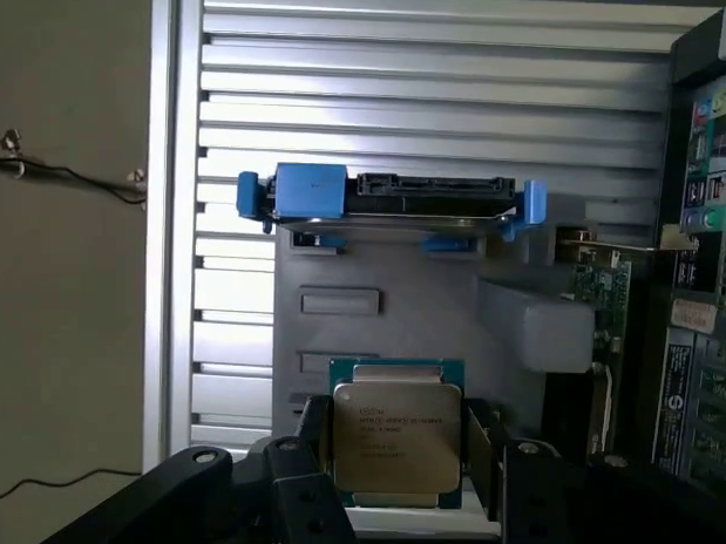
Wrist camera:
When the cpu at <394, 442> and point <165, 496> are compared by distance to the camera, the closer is point <165, 496>.
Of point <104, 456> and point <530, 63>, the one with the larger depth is point <104, 456>.
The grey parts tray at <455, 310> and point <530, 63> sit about 17.7 cm from each other.
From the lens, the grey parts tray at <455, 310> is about 32.1 cm away.
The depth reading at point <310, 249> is 29.0 cm.
